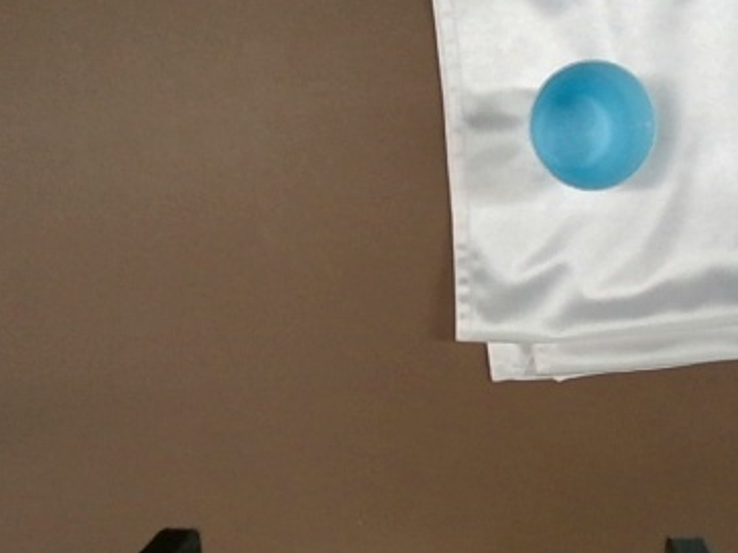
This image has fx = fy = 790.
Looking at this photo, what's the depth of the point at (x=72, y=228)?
About 58.6 cm.

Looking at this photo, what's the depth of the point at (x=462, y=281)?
About 54.5 cm.

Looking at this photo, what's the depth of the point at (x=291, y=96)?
About 55.0 cm.

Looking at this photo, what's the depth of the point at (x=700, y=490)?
About 55.7 cm.

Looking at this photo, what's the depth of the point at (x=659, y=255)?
About 52.8 cm.

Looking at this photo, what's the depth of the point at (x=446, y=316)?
About 56.1 cm.

